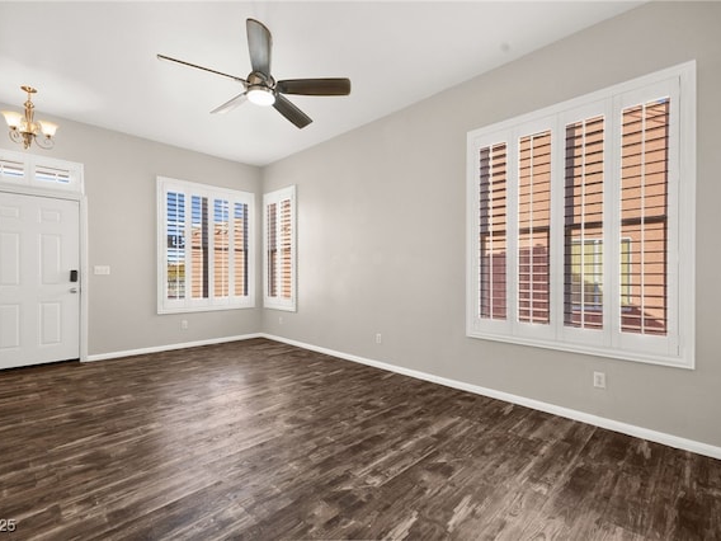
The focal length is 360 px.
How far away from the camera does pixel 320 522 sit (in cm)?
174

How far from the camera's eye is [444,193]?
393cm

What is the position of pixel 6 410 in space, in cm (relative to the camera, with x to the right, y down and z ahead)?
(-312, 124, 306)

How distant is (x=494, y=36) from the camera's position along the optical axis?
121 inches

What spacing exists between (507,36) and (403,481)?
11.5 ft

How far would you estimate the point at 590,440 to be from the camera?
267cm

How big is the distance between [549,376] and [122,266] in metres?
5.57

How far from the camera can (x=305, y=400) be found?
3396mm

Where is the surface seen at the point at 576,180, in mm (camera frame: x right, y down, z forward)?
(1793, -742, 3017)

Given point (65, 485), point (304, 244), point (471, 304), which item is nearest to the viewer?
point (65, 485)

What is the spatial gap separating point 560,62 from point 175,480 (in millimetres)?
4274

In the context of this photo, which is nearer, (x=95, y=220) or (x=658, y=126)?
(x=658, y=126)

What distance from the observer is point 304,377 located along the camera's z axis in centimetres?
413

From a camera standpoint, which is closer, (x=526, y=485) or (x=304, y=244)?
(x=526, y=485)

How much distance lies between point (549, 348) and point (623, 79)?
2225 millimetres

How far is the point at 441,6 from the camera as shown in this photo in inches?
108

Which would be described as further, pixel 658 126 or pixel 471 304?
pixel 471 304

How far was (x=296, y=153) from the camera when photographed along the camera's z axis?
5.95 m

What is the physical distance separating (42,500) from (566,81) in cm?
464

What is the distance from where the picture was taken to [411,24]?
2.92 m

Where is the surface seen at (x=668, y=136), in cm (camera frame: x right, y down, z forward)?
(219, -95, 261)

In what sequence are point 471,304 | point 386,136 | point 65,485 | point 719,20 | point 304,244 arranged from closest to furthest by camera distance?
point 65,485 < point 719,20 < point 471,304 < point 386,136 < point 304,244

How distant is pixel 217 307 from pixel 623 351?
5.59 m
